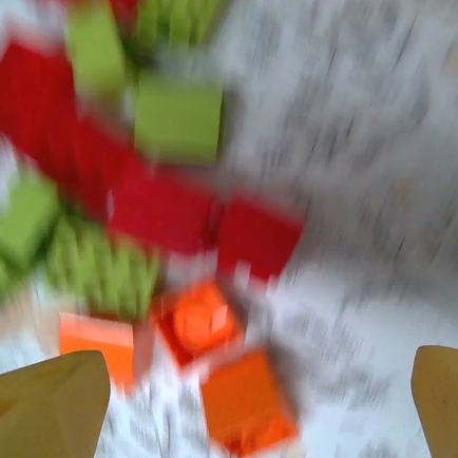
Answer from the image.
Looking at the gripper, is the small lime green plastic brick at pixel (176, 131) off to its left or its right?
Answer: left
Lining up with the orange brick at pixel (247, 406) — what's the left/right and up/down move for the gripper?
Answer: left: 0.4 centimeters, down: 6.8 centimeters
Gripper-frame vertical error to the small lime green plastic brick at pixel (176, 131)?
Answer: up: 2.6 centimeters
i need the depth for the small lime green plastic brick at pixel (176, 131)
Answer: 18.4 centimeters
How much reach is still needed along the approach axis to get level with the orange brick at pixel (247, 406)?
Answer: 4.6 centimeters
